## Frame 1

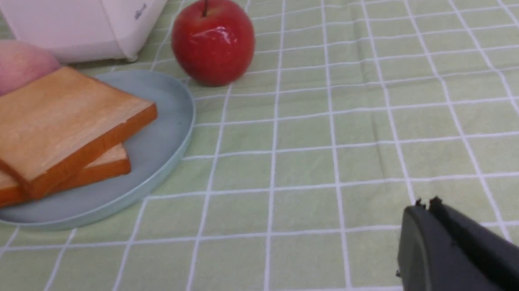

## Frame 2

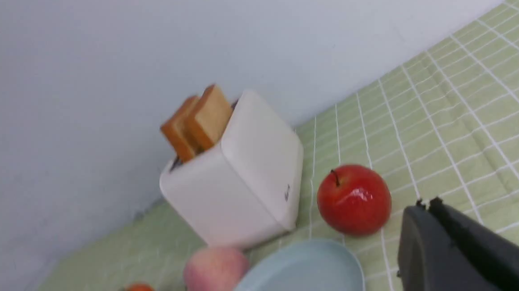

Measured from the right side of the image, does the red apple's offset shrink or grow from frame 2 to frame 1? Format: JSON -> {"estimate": "grow"}
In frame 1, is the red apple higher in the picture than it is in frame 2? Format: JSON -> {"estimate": "yes"}
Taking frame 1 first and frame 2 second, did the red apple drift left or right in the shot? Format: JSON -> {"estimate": "right"}
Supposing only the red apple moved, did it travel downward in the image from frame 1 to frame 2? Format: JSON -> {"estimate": "yes"}
